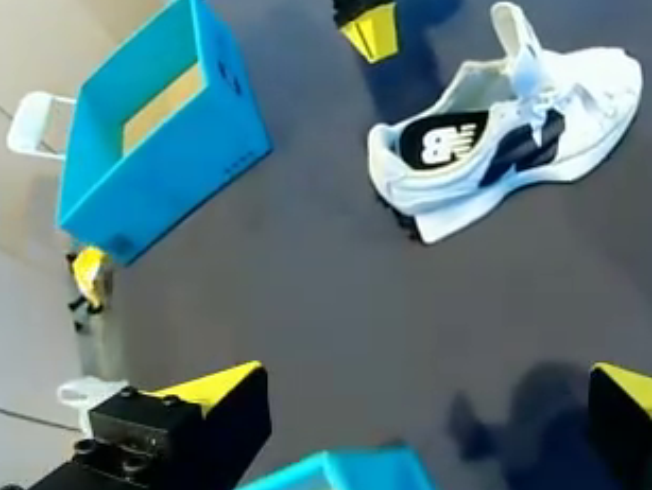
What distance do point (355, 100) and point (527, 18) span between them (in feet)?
0.830

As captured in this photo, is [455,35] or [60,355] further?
[60,355]

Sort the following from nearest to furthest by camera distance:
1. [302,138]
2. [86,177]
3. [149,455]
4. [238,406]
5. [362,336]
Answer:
[149,455] → [238,406] → [362,336] → [302,138] → [86,177]

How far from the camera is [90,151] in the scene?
70.8 cm

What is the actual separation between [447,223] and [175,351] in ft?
1.217

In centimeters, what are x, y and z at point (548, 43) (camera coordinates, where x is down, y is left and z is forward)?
(-24.3, -26.0, 45.1)

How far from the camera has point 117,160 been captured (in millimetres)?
784

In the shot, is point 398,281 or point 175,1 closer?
point 398,281

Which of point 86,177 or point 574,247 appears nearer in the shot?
point 574,247

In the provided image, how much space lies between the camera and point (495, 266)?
0.387 m

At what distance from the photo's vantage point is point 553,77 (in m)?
0.323

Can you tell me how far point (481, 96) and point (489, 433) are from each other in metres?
0.298

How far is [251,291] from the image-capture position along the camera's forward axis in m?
0.518

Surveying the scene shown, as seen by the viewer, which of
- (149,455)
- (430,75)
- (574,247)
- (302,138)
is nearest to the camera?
(149,455)

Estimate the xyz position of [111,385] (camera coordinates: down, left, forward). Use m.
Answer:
(0.546, 0.858, 1.555)

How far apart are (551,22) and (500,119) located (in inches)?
10.51

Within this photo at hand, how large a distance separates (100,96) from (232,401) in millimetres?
890

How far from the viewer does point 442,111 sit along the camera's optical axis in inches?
15.11

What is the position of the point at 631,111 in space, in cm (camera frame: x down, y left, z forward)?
(-12.5, -28.5, 33.8)

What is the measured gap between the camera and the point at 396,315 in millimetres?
418

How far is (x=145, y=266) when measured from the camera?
0.638 metres

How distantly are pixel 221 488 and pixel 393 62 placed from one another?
569 mm

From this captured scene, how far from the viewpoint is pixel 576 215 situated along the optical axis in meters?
0.364
